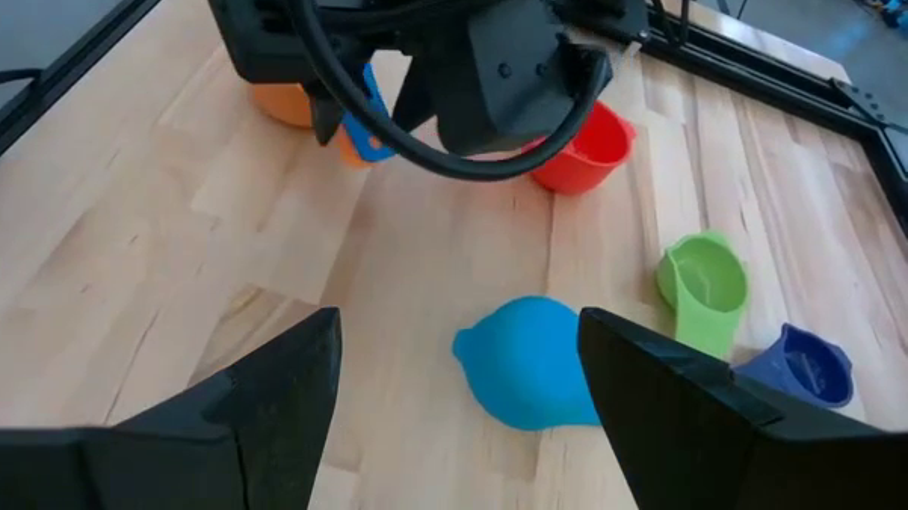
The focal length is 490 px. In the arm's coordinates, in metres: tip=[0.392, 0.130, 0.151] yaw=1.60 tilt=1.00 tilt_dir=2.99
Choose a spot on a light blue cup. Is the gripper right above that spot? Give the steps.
Light blue cup: pixel (517, 352)
Spot straight below the gripper: (351, 468)
Gap right in the picture ≈ 0.077 m
Gap up in the picture ≈ 0.054 m
Picture right, in the arm's axes = (cos(yaw), sin(yaw)) = (cos(1.60), sin(1.60)) = (-0.029, 1.000)
Picture up, in the arm's axes = (-sin(yaw), cos(yaw)) = (-1.000, -0.029)
Move = gap right · picture right + gap up · picture up = 0.077 · (-0.029, 1.000) + 0.054 · (-1.000, -0.029) = (-0.056, 0.075) m
New position = tip + move = (0.392, 0.130) + (-0.056, 0.075) = (0.336, 0.205) m
Length of the move = √((-0.056)² + 0.075²) = 0.094 m
Lined up (within 0.02 m)? 0.094 ≥ 0.02, so no
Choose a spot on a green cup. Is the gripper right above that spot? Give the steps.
Green cup: pixel (701, 275)
Spot straight below the gripper: (351, 468)
Gap right in the picture ≈ 0.242 m
Gap up in the picture ≈ 0.138 m
Picture right, in the arm's axes = (cos(yaw), sin(yaw)) = (cos(1.60), sin(1.60)) = (-0.029, 1.000)
Picture up, in the arm's axes = (-sin(yaw), cos(yaw)) = (-1.000, -0.029)
Move = gap right · picture right + gap up · picture up = 0.242 · (-0.029, 1.000) + 0.138 · (-1.000, -0.029) = (-0.145, 0.238) m
New position = tip + move = (0.392, 0.130) + (-0.145, 0.238) = (0.247, 0.368) m
Length of the move = √((-0.145)² + 0.238²) = 0.279 m
Lined up (within 0.02 m)? 0.279 ≥ 0.02, so no
